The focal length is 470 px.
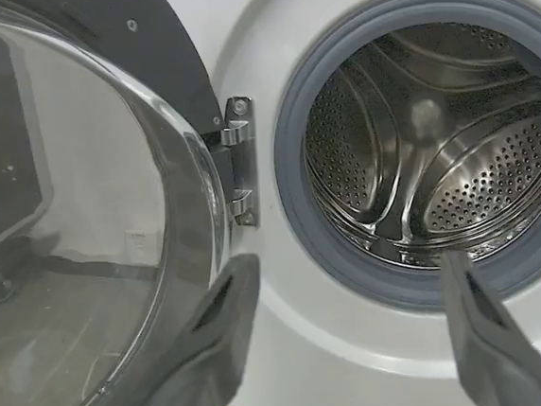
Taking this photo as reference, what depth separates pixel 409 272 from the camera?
527 mm

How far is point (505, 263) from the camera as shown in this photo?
47.4cm

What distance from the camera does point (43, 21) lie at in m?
0.317

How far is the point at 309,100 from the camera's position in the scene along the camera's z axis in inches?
18.61

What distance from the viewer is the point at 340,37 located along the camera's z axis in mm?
445

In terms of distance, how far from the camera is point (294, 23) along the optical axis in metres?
0.457

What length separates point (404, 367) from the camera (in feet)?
1.715

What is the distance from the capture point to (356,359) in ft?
1.759

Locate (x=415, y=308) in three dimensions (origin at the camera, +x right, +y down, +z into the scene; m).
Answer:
(0.165, 0.122, 0.508)

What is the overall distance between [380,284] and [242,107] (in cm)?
24.6

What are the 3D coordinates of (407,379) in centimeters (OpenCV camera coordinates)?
(16.0, 21.1, 52.0)

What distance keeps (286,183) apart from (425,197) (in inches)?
16.04

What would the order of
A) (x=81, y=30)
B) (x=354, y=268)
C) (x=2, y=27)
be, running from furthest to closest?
(x=354, y=268), (x=81, y=30), (x=2, y=27)

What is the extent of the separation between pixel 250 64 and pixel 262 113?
4.8 centimetres

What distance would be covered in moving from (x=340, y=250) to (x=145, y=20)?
11.74 inches

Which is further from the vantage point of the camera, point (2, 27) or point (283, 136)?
point (283, 136)

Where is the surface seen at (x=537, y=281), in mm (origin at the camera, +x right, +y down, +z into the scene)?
(288, 85, 457)

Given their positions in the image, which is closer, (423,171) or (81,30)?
(81,30)

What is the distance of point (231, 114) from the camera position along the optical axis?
0.499 meters

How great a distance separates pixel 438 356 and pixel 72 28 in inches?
18.58

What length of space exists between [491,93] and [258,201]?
0.472 m

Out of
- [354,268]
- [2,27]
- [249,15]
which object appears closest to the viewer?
[2,27]

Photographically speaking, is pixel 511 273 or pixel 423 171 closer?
pixel 511 273
